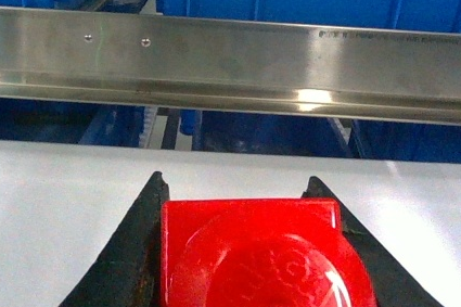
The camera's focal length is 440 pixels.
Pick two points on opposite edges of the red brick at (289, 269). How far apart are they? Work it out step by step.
Real size ≈ 3.3 cm
Edge pixels: (161, 269), (367, 269)
Size in pixels = 367 - 161 = 206 px
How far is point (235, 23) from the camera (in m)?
0.415
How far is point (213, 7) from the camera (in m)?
0.422
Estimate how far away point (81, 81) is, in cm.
46.3
